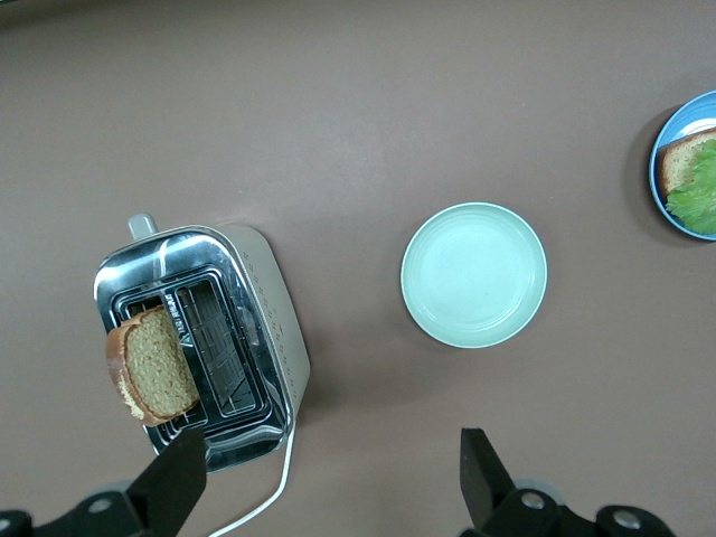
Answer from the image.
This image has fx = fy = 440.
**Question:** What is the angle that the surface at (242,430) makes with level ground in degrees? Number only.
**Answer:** 5

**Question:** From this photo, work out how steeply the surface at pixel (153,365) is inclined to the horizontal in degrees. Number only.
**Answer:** 79

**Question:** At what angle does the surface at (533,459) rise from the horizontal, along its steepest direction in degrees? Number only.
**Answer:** 0

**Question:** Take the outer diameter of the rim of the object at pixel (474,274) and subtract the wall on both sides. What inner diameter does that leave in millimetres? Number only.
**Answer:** 185

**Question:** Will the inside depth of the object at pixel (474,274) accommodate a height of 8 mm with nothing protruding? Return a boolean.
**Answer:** true

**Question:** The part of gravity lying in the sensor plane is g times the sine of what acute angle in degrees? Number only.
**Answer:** 6

